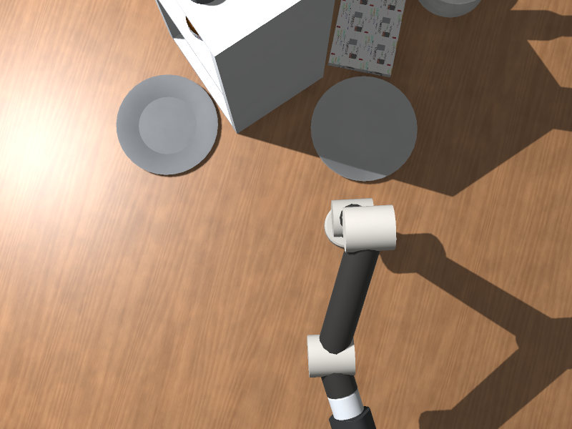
Which one is closer up, the spot at pixel (346, 268) or the plate at (166, 124)? Answer in a sentence.
Answer: It's the spot at pixel (346, 268).
From the camera, how far is the spot at pixel (270, 9)? Answer in a sentence.
Answer: I'd estimate 1.37 meters.
depth from camera for the spot at pixel (133, 97)
Tell me briefly.
Answer: About 1.96 meters.
